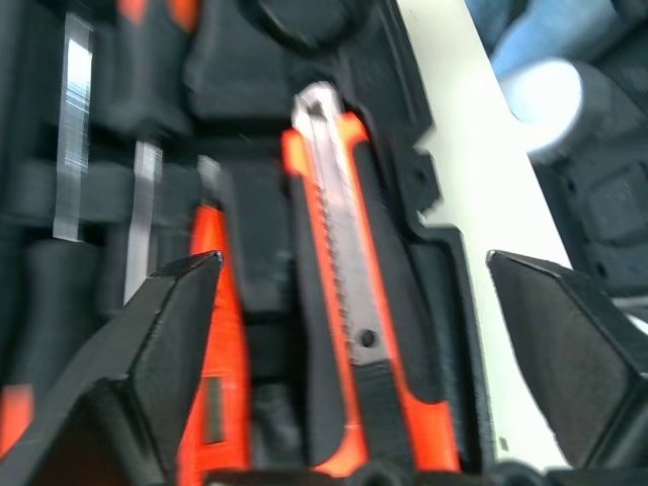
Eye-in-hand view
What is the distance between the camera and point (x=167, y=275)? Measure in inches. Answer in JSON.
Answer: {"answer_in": 3.1}
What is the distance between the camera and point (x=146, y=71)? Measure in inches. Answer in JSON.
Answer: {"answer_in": 5.3}
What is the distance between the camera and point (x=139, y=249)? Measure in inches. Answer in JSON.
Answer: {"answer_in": 4.7}
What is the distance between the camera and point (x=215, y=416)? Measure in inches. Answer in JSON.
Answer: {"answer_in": 4.2}
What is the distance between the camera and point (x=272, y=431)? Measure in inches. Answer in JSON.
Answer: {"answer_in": 4.3}
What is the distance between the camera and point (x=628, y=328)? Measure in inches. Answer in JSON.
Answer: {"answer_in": 2.5}
